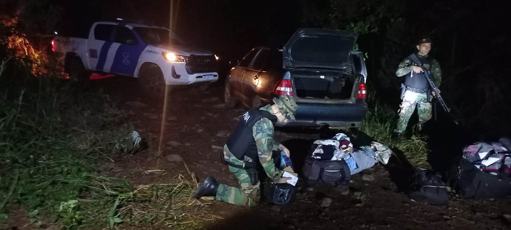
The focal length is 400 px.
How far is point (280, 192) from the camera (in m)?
4.246
